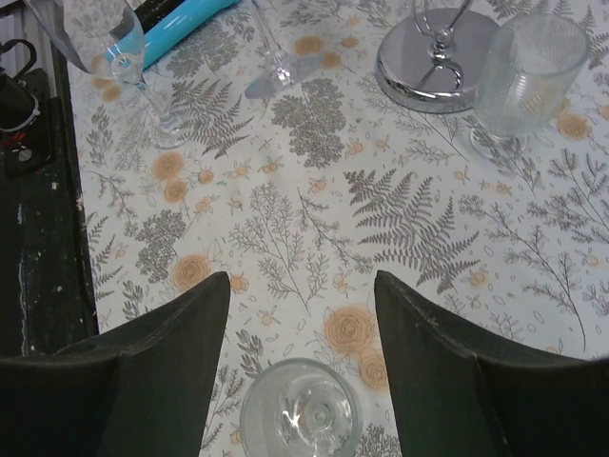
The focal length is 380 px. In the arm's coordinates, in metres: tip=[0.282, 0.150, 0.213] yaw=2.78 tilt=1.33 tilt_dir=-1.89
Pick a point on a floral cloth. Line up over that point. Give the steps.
Floral cloth: at (318, 186)
Where the gripper would land: (343, 353)
Offset right in the picture ≈ -0.020 m
Offset up in the picture ≈ 0.171 m
Picture right, in the arm's axes = (cos(yaw), sin(yaw)) = (cos(2.78), sin(2.78)) = (-0.935, 0.354)
Picture up, in the arm's axes = (-sin(yaw), cos(yaw)) = (-0.354, -0.935)
Move = offset right × picture right + offset up × picture up = -0.020 × (-0.935, 0.354) + 0.171 × (-0.354, -0.935) = (-0.042, -0.167) m
Goal = tip + move = (0.282, 0.150) + (-0.042, -0.167) = (0.240, -0.017) m
Length of the move = √((-0.042)² + (-0.167)²) = 0.172 m
Lined up already (within 0.02 m)? 0.172 ≥ 0.02, so no
